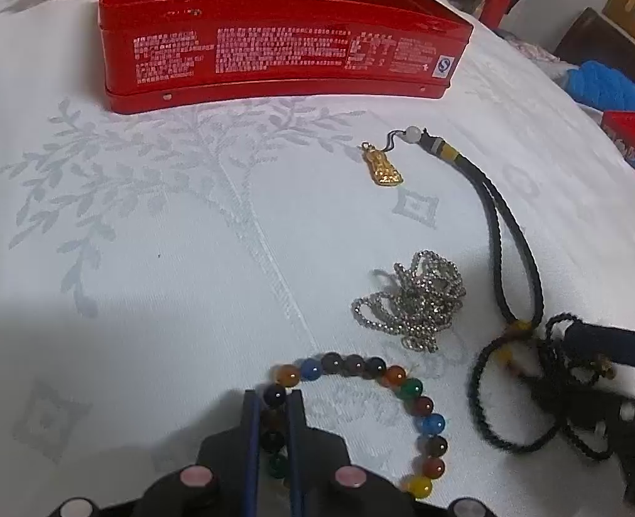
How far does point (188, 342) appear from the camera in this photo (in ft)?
0.415

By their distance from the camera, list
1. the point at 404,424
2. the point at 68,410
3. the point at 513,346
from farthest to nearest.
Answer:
1. the point at 513,346
2. the point at 404,424
3. the point at 68,410

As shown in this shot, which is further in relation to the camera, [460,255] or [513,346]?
[460,255]

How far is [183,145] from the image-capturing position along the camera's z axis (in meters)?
0.183

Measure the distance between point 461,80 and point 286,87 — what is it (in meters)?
0.196

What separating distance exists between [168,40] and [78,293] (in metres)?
0.135

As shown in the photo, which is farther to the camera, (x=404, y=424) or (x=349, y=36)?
(x=349, y=36)

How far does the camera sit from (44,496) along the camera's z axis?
8.2cm

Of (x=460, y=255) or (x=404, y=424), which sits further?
(x=460, y=255)

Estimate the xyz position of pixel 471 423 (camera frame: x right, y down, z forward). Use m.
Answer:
(0.062, 0.062, 0.133)

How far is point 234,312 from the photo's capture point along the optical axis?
13.7 centimetres

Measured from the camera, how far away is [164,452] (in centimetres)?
10.3

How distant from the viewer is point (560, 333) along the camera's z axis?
17.0cm

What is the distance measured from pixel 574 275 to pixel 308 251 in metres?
0.168

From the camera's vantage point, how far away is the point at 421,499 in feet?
0.367

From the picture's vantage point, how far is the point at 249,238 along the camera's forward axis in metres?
0.158

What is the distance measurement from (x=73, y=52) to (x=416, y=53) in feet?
0.844

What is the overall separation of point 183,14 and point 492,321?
0.687ft

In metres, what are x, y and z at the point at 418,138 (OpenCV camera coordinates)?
(0.064, -0.077, 0.231)

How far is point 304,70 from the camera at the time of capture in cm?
22.0

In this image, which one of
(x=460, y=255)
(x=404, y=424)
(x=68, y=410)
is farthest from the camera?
(x=460, y=255)

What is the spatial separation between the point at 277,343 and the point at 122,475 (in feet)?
0.231

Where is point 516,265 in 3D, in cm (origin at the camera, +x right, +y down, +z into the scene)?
(10.8, 0.1, 19.0)
